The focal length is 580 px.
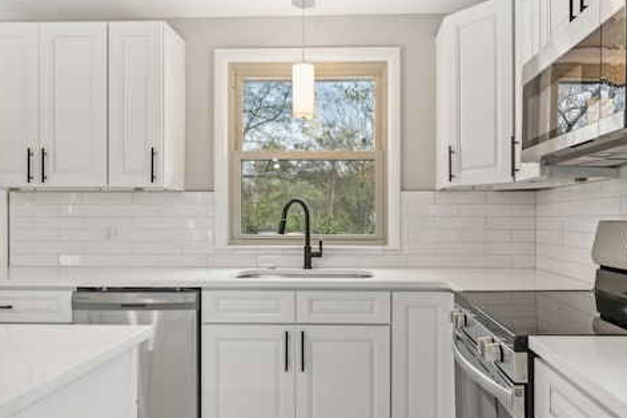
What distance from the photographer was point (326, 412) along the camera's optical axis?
2.70m

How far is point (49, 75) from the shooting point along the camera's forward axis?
315 cm

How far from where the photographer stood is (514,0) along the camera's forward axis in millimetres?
2620

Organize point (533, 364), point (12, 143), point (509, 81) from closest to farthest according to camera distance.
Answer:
point (533, 364)
point (509, 81)
point (12, 143)

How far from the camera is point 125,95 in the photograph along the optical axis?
3110mm

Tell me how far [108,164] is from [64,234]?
0.66 meters

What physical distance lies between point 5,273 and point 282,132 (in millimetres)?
1704

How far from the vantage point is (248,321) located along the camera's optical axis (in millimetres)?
2732

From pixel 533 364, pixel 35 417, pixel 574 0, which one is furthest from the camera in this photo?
pixel 574 0

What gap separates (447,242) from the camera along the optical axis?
3302 millimetres

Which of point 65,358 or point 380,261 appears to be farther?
point 380,261

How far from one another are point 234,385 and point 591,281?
170cm

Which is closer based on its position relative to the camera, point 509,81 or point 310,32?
point 509,81

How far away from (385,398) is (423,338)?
1.11 feet

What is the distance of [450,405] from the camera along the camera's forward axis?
2.63 meters

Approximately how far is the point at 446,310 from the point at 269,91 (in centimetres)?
173

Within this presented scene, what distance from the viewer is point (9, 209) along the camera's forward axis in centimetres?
353

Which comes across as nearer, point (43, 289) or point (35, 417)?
point (35, 417)

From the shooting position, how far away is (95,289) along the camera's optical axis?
2.81 m

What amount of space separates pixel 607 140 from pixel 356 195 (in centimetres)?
204

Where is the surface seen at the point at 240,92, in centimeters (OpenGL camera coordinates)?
(-44, 71, -354)

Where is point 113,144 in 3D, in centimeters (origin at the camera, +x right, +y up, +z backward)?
(-105, 34, -312)

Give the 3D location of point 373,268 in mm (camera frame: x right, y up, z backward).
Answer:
(347, -342, -3303)
